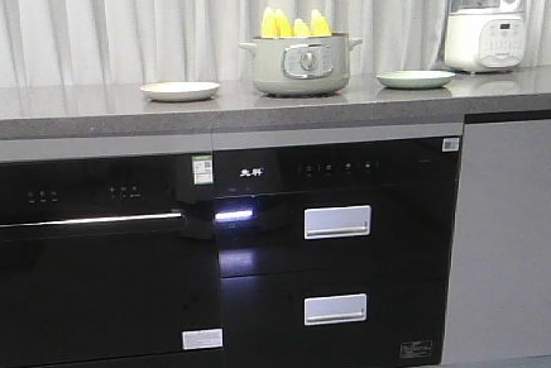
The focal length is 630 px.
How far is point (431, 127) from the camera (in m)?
1.462
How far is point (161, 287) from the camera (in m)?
1.518
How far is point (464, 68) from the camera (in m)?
1.900
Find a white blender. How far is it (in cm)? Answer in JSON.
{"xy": [485, 38], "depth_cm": 181.5}
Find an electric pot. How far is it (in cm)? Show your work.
Position in the image: (291, 65)
Edges: (253, 68), (349, 62)
Apparent size = sqrt((349 - 253)^2 + (68 - 62)^2) = 96 px
True size ≈ 23.1 cm
Depth = focal length * true size / apparent size = 630 * 23.1 / 96 = 151.6 cm
